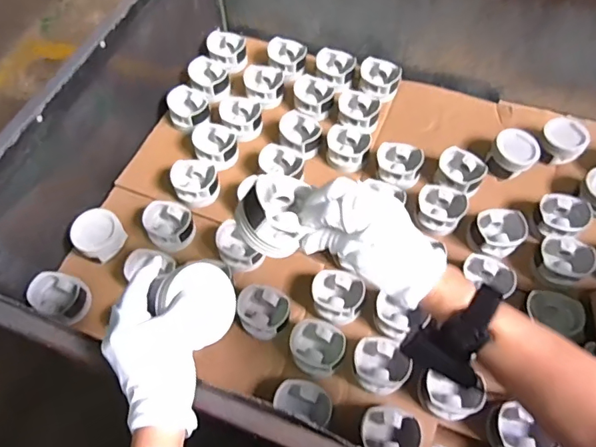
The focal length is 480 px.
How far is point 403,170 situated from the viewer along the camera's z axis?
32.06 inches

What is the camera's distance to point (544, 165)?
2.779 feet

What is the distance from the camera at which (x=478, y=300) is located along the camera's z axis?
41.6cm

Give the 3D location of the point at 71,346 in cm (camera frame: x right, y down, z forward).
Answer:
(-22.8, 12.4, 47.4)

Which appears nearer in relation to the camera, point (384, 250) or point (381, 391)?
point (384, 250)

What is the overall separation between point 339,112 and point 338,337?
420 mm

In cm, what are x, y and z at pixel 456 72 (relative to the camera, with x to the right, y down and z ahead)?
(30.5, -29.1, 94.3)

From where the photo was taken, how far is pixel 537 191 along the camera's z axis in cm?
81.9

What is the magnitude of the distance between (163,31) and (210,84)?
0.125 meters

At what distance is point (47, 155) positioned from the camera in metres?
0.683

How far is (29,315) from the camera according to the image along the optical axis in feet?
1.616

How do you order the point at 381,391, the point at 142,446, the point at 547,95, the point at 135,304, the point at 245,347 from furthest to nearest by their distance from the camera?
the point at 547,95 > the point at 245,347 > the point at 381,391 > the point at 135,304 > the point at 142,446

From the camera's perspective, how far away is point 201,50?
0.970 m

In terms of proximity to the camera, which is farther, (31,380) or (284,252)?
(31,380)

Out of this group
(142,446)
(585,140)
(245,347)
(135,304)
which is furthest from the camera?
(585,140)

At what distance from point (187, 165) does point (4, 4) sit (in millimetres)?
1805

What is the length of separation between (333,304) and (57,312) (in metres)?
0.407

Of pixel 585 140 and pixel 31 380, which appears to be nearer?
pixel 585 140

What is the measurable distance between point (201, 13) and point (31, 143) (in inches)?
18.01

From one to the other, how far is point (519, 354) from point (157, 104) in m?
0.763

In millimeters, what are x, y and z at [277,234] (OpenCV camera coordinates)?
(-20, 11, 455)

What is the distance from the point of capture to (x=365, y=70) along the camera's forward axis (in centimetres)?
94.0

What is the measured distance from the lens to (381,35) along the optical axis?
941 millimetres
